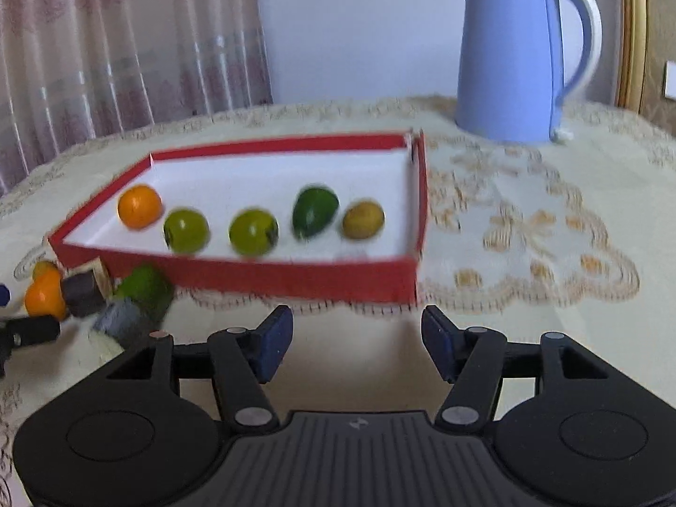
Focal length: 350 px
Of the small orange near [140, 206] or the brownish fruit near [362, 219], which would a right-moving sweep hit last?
The brownish fruit.
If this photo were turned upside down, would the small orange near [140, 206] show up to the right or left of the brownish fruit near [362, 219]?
Right.
